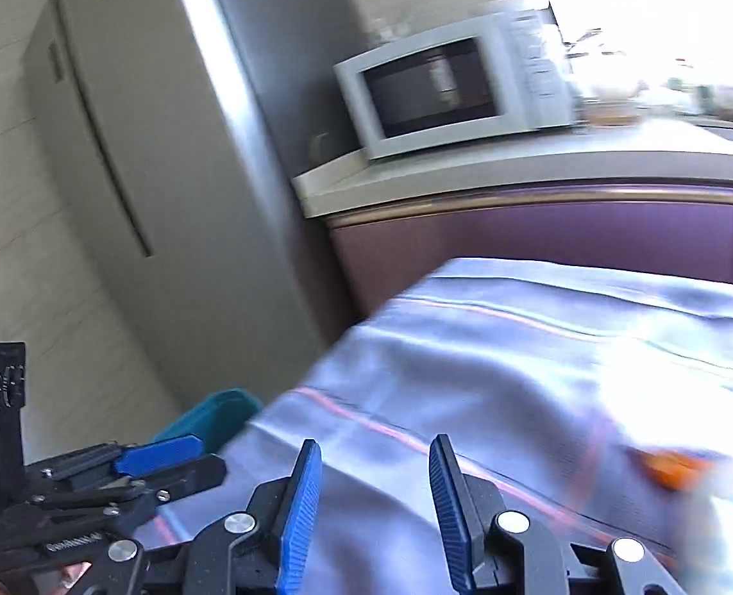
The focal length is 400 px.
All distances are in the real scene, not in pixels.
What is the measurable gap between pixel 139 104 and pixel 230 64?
0.25 metres

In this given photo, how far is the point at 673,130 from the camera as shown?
1.744 ft

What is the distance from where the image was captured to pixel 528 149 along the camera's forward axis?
0.57 metres

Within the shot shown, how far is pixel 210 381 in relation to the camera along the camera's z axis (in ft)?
3.86

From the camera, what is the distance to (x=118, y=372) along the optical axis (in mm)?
1262

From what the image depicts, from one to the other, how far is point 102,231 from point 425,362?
1.18 metres

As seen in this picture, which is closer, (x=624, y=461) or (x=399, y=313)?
(x=624, y=461)

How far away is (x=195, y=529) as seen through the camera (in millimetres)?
218

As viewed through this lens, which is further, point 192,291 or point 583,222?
point 192,291

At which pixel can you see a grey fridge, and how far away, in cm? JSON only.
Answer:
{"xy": [165, 167], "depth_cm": 74.4}

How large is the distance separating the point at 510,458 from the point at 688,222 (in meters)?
0.49

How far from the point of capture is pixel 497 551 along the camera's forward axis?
0.208 ft

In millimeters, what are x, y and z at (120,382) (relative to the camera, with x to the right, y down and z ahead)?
(-939, 290, 1262)

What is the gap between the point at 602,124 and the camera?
0.68 metres

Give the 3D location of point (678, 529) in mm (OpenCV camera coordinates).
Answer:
(152, 105, 120)

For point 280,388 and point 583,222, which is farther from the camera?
point 280,388

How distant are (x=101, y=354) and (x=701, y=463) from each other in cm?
158.0

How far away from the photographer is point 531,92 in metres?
0.63
